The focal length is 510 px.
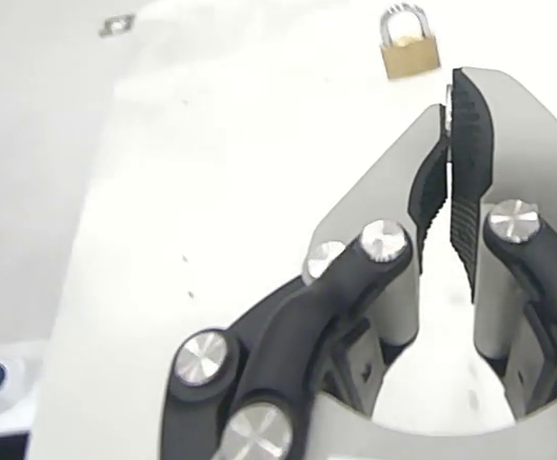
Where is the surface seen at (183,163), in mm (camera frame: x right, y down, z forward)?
(-69, -51, 413)

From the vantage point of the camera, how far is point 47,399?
33.7 cm

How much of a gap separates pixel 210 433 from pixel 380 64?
0.37 metres

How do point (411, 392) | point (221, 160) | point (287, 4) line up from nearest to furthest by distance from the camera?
point (411, 392)
point (221, 160)
point (287, 4)

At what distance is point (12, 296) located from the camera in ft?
4.80

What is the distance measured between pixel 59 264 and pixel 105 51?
3.067 ft

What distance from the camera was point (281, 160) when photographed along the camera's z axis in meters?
0.38

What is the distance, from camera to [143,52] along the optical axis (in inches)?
21.40

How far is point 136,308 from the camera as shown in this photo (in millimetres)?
348

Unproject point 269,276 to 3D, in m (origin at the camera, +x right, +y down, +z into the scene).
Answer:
(-0.003, 0.026, 0.323)

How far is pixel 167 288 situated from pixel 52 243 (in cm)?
127.1

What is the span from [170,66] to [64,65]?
5.662 ft

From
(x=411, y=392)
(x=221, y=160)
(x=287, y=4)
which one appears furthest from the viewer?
(x=287, y=4)

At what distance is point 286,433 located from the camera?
7.2 cm

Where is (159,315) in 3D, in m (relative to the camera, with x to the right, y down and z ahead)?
(-0.065, 0.047, 0.339)

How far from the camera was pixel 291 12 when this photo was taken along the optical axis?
19.61 inches

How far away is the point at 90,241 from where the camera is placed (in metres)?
0.40

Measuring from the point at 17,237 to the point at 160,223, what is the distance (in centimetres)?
133.5

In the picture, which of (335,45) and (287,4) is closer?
(335,45)

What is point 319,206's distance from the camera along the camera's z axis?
0.34 meters

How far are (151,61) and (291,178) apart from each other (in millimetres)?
252
